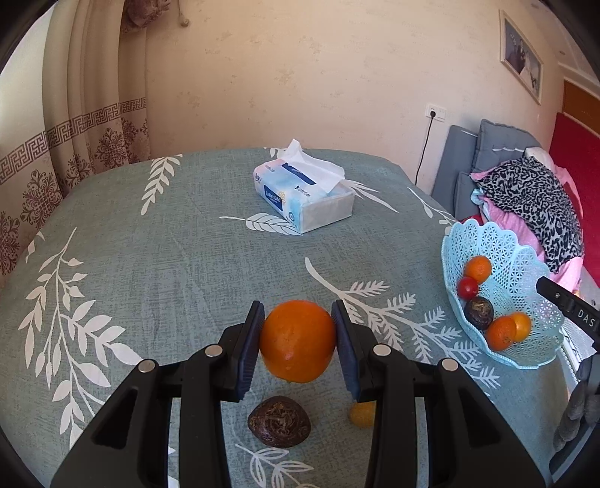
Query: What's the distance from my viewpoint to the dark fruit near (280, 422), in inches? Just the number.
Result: 4.5
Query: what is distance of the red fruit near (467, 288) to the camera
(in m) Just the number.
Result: 0.211
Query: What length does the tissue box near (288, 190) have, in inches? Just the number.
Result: 5.7
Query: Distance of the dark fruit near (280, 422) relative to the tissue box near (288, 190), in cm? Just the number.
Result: 24.5
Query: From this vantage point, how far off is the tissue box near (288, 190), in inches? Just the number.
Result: 11.0
